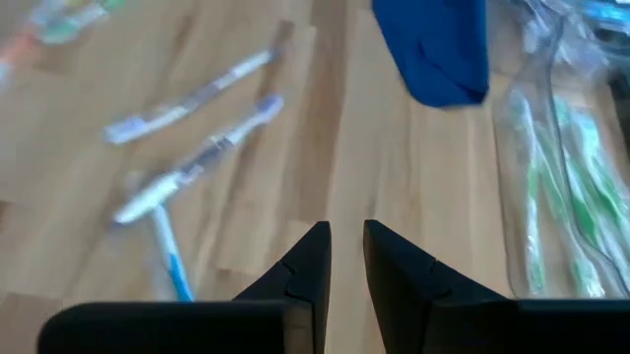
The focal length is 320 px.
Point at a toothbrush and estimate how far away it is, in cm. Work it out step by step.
Location: (160, 190)
Opposite edges: (117, 224), (281, 96)
Size in the image = sqrt((281 - 117)^2 + (224 - 96)^2) = 208 px
Real size: about 18.4 cm
Distance from the camera = focal length * real size / size in the image = 320 * 18.4 / 208 = 28.3 cm
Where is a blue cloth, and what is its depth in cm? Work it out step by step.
Location: (434, 29)
Opposite edges: (392, 53), (486, 53)
Size in the image = 486 - 392 = 94 px
Real size: about 10.6 cm
Distance from the camera = focal length * real size / size in the image = 320 * 10.6 / 94 = 36.1 cm
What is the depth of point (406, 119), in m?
0.331
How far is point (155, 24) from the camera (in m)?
0.340
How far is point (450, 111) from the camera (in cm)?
34.2
